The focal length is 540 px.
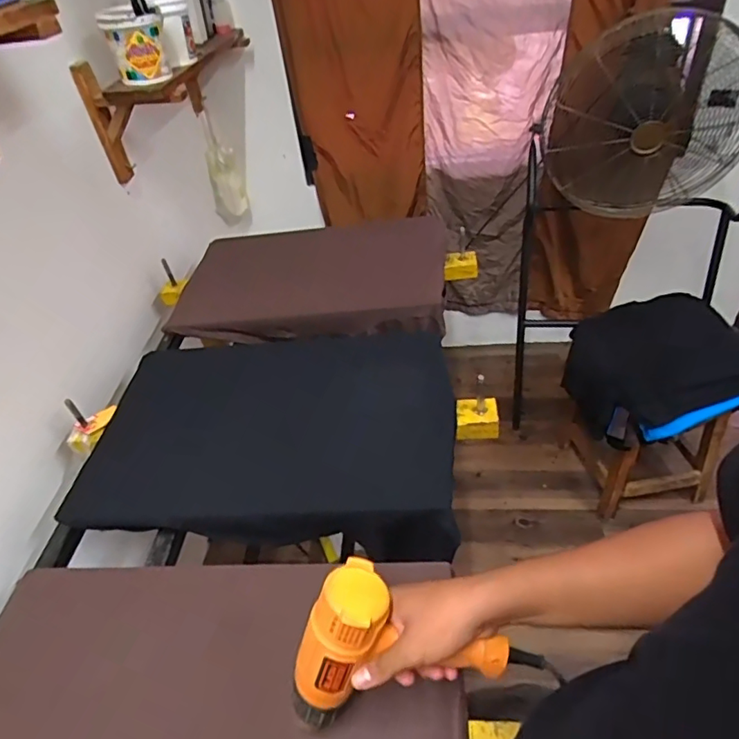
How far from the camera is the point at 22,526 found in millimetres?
946

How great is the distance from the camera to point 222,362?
3.604 ft

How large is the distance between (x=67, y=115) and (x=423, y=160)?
1098 millimetres

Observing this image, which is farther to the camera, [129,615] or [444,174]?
[444,174]

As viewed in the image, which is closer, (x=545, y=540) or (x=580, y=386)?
(x=580, y=386)

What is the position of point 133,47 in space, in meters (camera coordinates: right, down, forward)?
(-0.477, -0.650, 1.081)

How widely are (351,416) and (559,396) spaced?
1272mm

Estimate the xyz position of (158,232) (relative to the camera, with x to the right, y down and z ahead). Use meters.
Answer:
(-0.553, -0.358, 1.402)

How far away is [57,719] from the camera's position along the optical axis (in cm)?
58.7

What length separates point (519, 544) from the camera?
1.645m

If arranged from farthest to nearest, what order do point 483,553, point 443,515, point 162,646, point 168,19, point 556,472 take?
point 556,472 > point 483,553 > point 168,19 > point 443,515 > point 162,646

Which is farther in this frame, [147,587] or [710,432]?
[710,432]

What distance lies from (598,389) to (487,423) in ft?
2.017

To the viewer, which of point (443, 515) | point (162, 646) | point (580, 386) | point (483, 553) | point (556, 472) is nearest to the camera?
point (162, 646)

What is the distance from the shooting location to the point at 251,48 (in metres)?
1.590

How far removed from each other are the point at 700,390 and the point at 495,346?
971 millimetres

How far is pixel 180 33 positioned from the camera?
119.4 cm

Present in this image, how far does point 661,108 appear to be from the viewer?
57.90 inches

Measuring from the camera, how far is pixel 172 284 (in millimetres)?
1361

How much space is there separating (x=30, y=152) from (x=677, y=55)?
147.9 centimetres

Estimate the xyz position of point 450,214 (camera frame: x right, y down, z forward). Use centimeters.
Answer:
(29.3, -56.3, 194.9)

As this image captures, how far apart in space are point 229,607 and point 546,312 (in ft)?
6.118

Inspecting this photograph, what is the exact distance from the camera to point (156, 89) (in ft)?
3.660
